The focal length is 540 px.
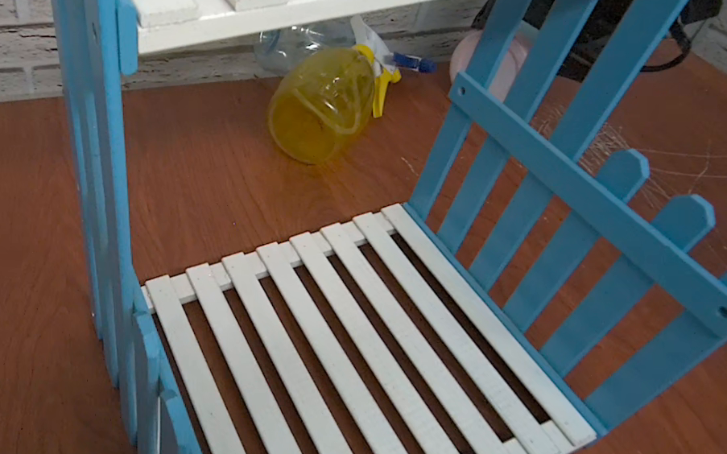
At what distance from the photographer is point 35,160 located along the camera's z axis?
455 millimetres

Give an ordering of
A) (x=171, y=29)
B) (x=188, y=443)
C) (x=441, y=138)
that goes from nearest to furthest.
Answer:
(x=171, y=29), (x=188, y=443), (x=441, y=138)

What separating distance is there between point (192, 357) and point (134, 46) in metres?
0.258

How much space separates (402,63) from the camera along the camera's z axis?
671 mm

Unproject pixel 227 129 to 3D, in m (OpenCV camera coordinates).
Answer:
(-0.143, -0.096, 0.557)

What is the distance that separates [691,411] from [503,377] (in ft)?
0.460

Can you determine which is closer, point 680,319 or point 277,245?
point 680,319

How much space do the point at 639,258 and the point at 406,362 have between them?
0.507ft

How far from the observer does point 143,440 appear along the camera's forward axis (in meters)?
0.277

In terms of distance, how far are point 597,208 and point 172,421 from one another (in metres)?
0.287

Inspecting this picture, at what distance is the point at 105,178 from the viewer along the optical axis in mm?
190

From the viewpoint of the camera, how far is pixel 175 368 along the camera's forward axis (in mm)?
365

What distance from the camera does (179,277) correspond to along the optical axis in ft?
1.319

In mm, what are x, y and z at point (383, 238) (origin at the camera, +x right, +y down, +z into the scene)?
(11, 9, 491)

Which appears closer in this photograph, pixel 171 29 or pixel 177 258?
pixel 171 29

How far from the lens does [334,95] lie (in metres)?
0.533

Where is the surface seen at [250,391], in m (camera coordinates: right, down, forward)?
(-0.077, 0.104, 0.363)

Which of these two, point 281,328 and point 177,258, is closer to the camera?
point 281,328

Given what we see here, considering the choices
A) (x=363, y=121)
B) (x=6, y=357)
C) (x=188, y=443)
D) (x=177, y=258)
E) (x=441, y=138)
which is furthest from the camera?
(x=363, y=121)

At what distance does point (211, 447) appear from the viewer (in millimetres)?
331

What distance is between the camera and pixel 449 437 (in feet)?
1.312

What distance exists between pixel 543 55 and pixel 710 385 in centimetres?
28.2

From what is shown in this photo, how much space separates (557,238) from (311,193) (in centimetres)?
20.8
